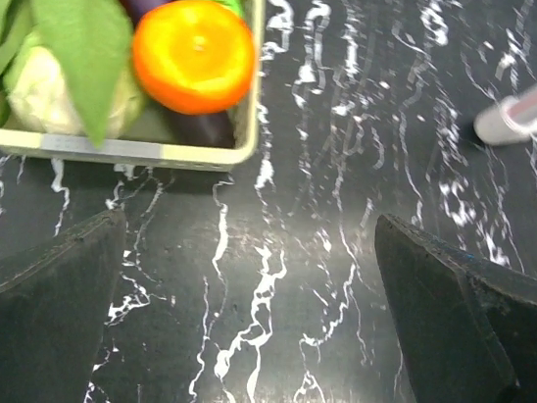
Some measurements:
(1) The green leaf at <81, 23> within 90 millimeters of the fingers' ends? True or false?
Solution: False.
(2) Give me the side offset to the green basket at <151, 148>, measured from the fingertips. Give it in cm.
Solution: 6.8 centimeters left.
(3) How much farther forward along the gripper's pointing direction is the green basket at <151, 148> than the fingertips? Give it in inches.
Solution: 4.5 inches.
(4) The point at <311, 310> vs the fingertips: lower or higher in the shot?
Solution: Lower.
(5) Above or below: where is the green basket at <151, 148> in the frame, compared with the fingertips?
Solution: Above.
